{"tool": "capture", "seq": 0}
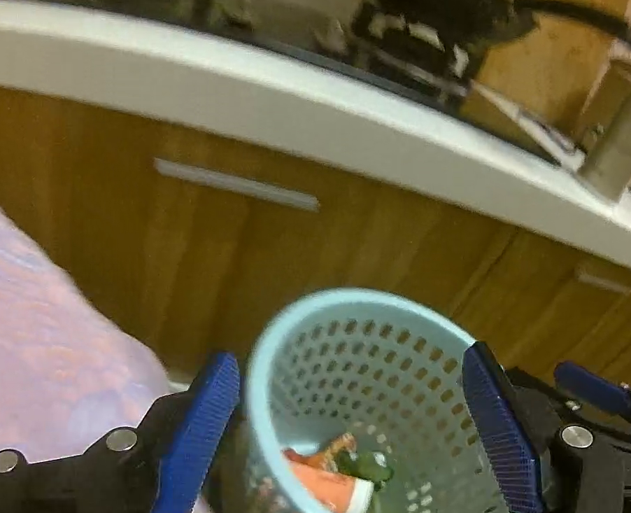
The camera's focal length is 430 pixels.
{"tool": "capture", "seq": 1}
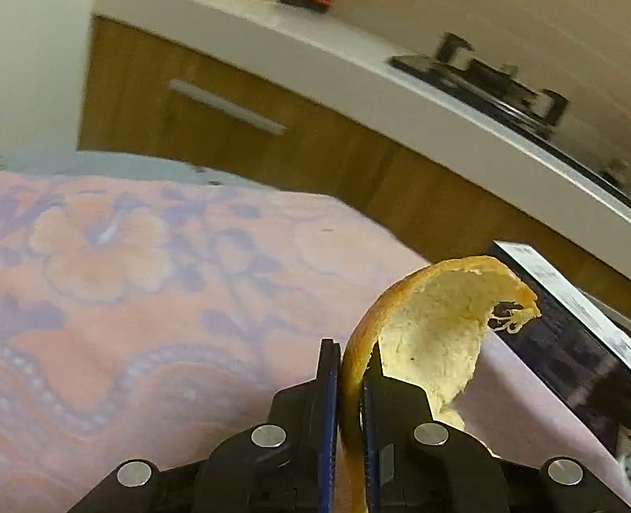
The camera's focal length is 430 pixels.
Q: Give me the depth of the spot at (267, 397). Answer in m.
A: 0.193m.
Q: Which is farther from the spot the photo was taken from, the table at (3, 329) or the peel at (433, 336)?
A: The table.
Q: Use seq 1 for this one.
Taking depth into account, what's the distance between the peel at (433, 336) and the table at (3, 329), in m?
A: 0.185m.
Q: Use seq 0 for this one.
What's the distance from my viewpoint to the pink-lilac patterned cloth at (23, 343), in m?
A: 0.191m.
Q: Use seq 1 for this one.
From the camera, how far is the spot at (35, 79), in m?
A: 0.385m.
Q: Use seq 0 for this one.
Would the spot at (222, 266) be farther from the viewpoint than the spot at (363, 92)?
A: Yes.
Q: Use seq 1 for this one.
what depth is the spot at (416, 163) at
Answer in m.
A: 0.391m.
